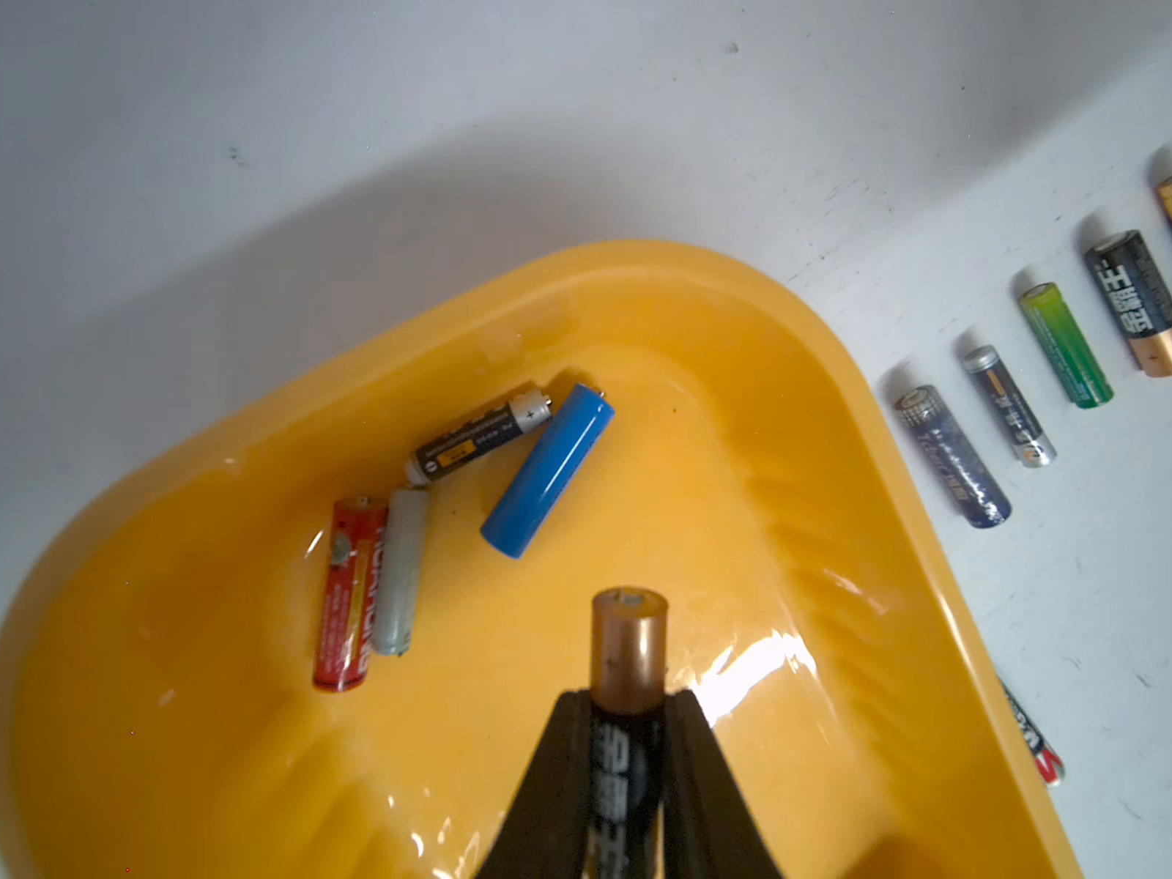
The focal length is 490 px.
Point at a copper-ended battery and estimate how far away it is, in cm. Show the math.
Position in the image: (628, 639)
Edges: (590, 650), (665, 651)
Size in pixels = sqrt((665 - 590)**2 + (651 - 650)**2) = 75 px
Actual size ~ 1.3 cm
Distance from the camera = focal length * actual size / size in pixels = 490 * 1.3 / 75 = 8.5 cm
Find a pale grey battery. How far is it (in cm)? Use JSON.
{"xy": [400, 570], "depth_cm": 13.7}
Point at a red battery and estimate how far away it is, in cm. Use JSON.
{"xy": [348, 593], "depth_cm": 13.2}
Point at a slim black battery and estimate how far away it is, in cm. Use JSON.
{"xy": [477, 442], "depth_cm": 13.6}
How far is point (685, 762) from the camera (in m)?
0.075
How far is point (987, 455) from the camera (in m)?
0.171
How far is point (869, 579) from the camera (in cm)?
13.0
